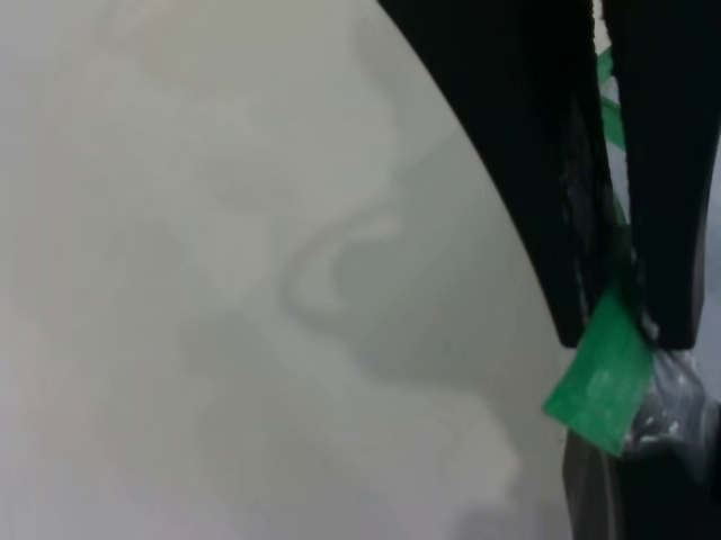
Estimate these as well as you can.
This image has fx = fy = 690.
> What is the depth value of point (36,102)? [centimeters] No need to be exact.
41 cm.
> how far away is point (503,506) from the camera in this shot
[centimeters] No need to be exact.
27 cm.
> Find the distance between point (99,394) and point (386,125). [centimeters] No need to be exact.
19 cm.
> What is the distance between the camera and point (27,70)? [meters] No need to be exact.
0.42 m.
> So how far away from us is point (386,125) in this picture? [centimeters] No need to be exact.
35 cm.
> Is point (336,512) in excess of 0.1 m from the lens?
Yep.
